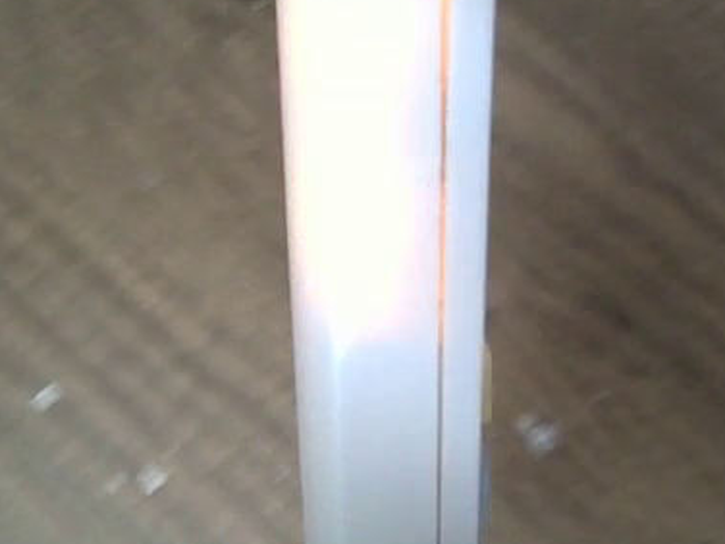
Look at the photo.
The range from the camera to the spot at pixel x=180, y=514 is 7 inches.
Ranking the spot at pixel x=141, y=134 and the remote at x=376, y=265 by depth, the farther comes out as the spot at pixel x=141, y=134.
The camera is separated from the spot at pixel x=671, y=49 by 7 inches.
The image puts the spot at pixel x=598, y=35 at a depth of 7 inches.
The spot at pixel x=265, y=384 has a depth from the camera of 7 inches.
The vector from the remote at x=376, y=265 to the spot at pixel x=598, y=35 has a length of 6 inches.
The actual distance between the spot at pixel x=80, y=494 and the spot at pixel x=671, y=49 is close to 7 inches.
Seen from the camera, the spot at pixel x=107, y=41 lies at a depth of 8 inches.
